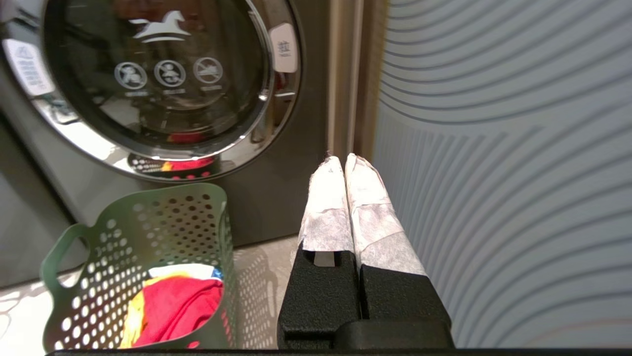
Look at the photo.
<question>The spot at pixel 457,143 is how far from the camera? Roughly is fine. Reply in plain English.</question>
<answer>256 mm from the camera.</answer>
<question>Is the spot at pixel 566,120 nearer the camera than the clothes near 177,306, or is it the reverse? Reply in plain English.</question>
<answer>The spot at pixel 566,120 is closer to the camera.</answer>
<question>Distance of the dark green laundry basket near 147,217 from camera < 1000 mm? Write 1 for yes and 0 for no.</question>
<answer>1</answer>
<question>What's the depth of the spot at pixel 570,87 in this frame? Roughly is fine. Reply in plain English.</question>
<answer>About 173 mm.</answer>
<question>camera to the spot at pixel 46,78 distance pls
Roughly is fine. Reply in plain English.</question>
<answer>Approximately 588 mm.</answer>
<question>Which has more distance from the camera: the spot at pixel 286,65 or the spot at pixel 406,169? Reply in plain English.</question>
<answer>The spot at pixel 286,65 is more distant.</answer>
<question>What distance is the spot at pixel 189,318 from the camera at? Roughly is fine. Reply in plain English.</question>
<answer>Depth: 682 mm.</answer>
